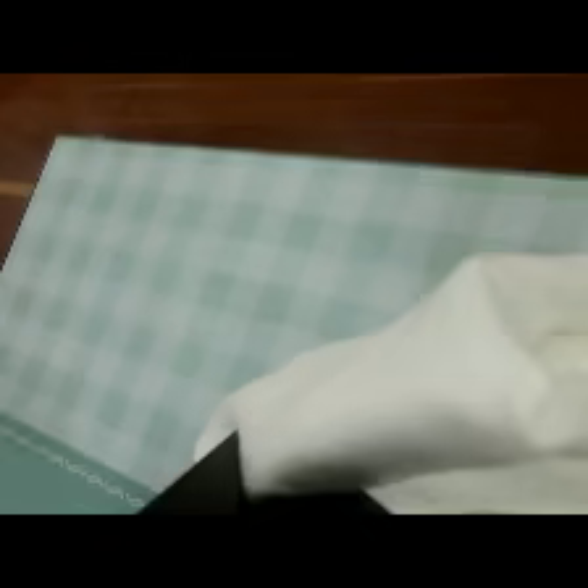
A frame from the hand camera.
Depth of pixel <103, 292> from the viewer in inches? Answer: 28.9in
I'm wondering how far pixel <59, 258> is from pixel <279, 313>. (in inches) Answer: 13.8in
Could you check which is nearer to the camera, pixel <279, 313> or pixel <106, 292>? Answer: Pixel <279, 313>
is pixel <227, 452> closer than 12in to the camera Answer: Yes
Could you estimate how far pixel <59, 258> is from the camera in inches? Answer: 31.3in
If you measured from the camera, would pixel <376, 198> or pixel <116, 135> be closer? Answer: Pixel <376, 198>
Q: distance between pixel <103, 292> and pixel <376, 198> in inches? Answer: 13.8in
distance from pixel <106, 292> to pixel <227, 452> in inches? Answer: 23.4in
